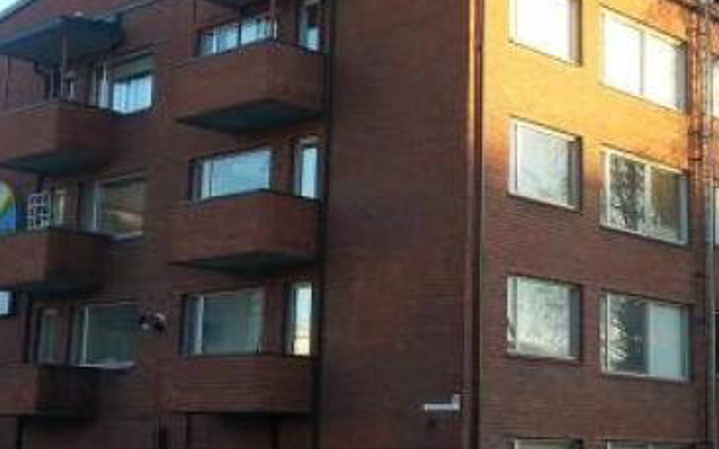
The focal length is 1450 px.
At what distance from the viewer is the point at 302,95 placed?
1063 inches

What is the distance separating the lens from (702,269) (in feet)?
97.3

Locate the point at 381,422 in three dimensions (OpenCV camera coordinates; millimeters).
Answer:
(373, 3374, 25001)

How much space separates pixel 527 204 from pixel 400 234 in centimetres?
233

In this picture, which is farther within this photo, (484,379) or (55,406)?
(55,406)

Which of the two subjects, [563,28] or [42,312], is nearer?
[563,28]

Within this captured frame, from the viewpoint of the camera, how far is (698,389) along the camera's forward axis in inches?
1146

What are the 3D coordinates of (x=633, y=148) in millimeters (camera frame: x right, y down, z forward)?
(5418, -1505, 28451)

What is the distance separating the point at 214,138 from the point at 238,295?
135 inches

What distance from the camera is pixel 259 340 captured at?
2781 centimetres

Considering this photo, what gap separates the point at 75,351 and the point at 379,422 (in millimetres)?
10305

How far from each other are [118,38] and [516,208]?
11.9 metres

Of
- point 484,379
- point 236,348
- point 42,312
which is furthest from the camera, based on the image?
point 42,312

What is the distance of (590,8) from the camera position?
91.0 feet

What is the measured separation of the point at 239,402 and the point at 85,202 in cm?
926

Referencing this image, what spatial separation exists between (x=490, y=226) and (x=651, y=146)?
5.79 m

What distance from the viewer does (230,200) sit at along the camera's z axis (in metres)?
26.7

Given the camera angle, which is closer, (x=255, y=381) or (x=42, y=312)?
(x=255, y=381)

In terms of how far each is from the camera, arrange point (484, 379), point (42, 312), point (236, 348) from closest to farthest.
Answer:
1. point (484, 379)
2. point (236, 348)
3. point (42, 312)

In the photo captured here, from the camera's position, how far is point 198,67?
28.0 metres

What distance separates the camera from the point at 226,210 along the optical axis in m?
26.8

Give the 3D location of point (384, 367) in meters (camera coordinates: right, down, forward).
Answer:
(0.44, 2.46, 25.15)

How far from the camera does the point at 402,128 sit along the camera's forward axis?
25863mm
